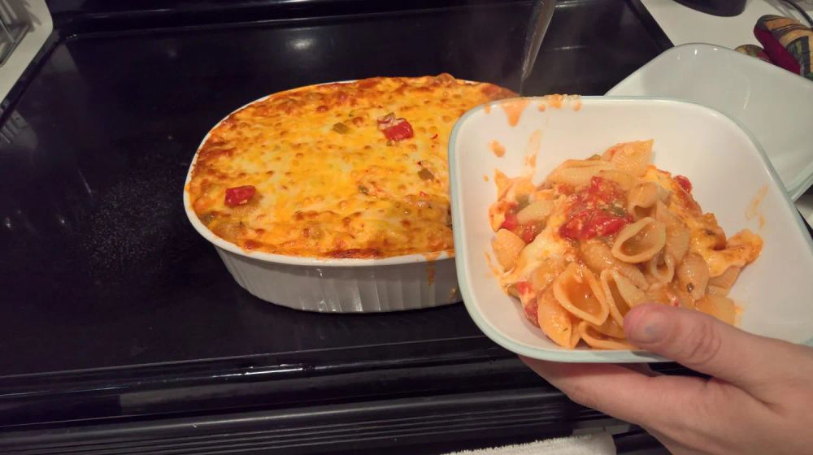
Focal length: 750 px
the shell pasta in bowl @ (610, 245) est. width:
13.1 cm
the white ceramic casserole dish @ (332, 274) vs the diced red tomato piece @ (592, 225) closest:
the diced red tomato piece
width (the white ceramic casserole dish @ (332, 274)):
19.5 cm
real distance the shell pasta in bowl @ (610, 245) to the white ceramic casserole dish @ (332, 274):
19.9 cm
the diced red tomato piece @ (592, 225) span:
3.4 cm
